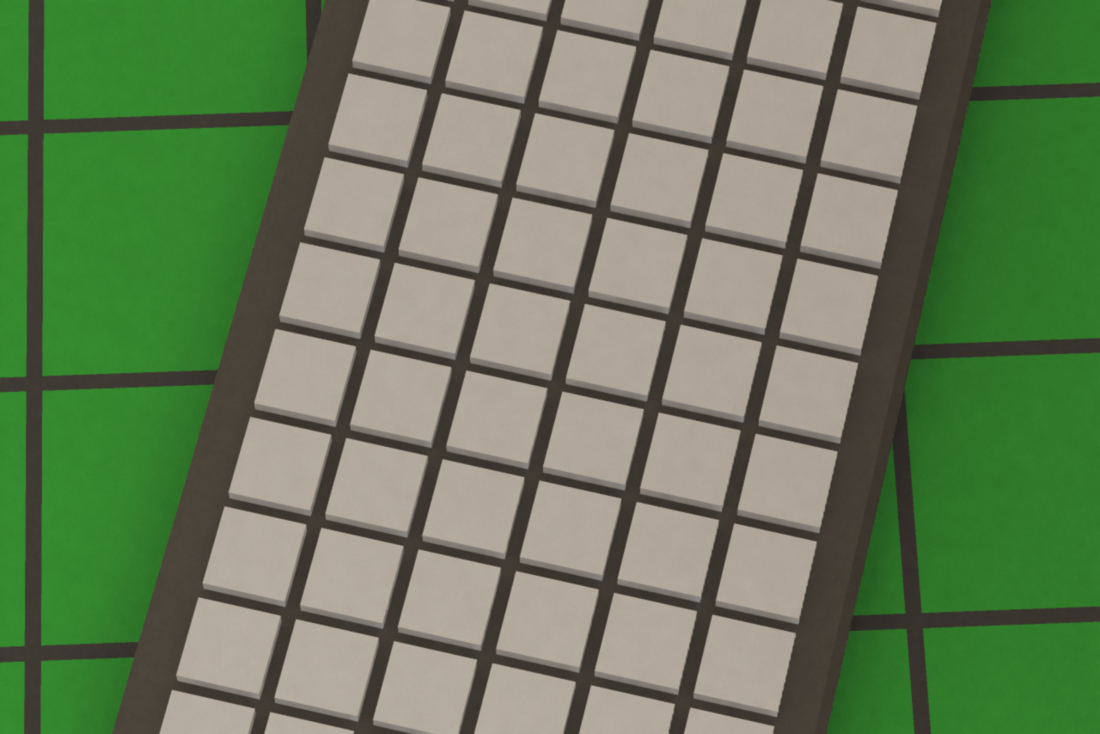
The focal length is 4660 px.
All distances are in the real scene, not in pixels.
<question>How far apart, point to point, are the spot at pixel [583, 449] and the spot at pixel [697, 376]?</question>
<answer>Measured point to point, the spot at pixel [583, 449] and the spot at pixel [697, 376] are 2.7 centimetres apart.</answer>
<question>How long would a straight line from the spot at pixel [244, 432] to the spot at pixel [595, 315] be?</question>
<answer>The estimated distance from the spot at pixel [595, 315] to the spot at pixel [244, 432] is 7.2 centimetres.</answer>
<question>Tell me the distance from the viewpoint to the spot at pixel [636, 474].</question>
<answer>Relative to the camera, the spot at pixel [636, 474] sits at a depth of 89.1 centimetres.</answer>
